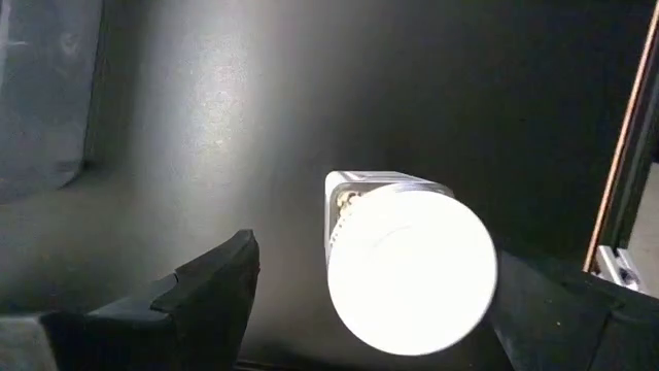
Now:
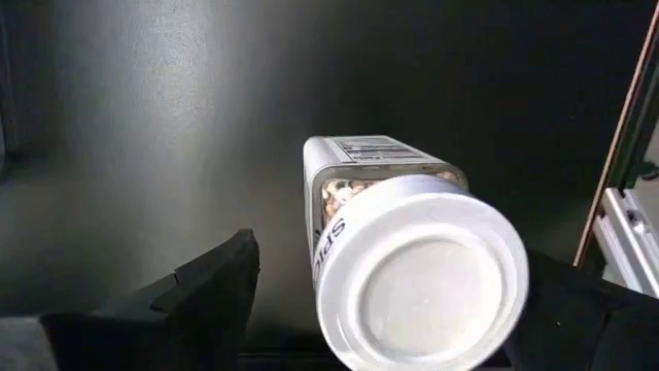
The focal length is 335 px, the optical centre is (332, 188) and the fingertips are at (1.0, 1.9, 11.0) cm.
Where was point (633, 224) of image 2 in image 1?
[626, 282]
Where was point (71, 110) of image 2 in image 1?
[138, 134]
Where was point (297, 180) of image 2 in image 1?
[319, 210]
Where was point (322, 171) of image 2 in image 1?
[337, 186]
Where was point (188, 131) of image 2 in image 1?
[230, 159]
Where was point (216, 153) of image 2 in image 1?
[251, 179]
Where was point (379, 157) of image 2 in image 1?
[386, 179]
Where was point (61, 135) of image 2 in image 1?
[126, 152]
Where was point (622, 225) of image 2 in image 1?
[615, 280]
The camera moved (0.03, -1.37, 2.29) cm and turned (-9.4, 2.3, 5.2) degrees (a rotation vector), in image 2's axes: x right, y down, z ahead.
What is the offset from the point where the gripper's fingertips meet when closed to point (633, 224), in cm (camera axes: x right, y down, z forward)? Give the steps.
Same point in image 1: (626, 282)
Lens distortion: small
With the camera's turn undone = (626, 282) rotated by (9.4, -2.3, -5.2) degrees = (601, 198)
Shift in x = 601 - 633 = -32 px
Pixels from centre = 601 - 332 = 269 px
Depth = (focal length · move right - pixels from centre · move ahead) / shift = (335 · 0.03 - 269 · 2.29) / (-32) = (10.05 - 616.01) / (-32) = -605.96 / (-32) = 18.9 cm
Right of the camera ≈ 17.3 cm
Down from the camera ≈ 2.0 cm
From the fingertips = (right, down, depth) - fingertips = (17.3, 2.0, 18.9) - (1.0, 1.9, 11.0) = (16.3, 0.1, 7.9) cm
Between the fingers? no
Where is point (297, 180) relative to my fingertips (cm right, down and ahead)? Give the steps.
Same point in image 1: (319, 210)
Lens distortion: small
With the camera's turn undone = (319, 210) rotated by (9.4, -2.3, -5.2) degrees = (305, 157)
Shift in y = 157 - 180 = -23 px
Pixels from centre = 157 - 188 = -31 px
Depth = (focal length · move down - pixels from centre · move ahead) / shift = (335 · (-1.37) - (-31) · 2.29) / (-23) = (-458.95 - (-70.99)) / (-23) = -387.96 / (-23) = 16.9 cm
Right of the camera = (x - centre x) · depth / focal length = (297 - 332) · 16.9 / 335 = -1.8 cm
Down from the camera = (y - centre y) · depth / focal length = (180 - 188) · 16.9 / 335 = -0.4 cm
From the fingertips = (right, down, depth) - fingertips = (-1.8, -0.4, 16.9) - (1.0, 1.9, 11.0) = (-2.8, -2.3, 5.9) cm
Between the fingers? no
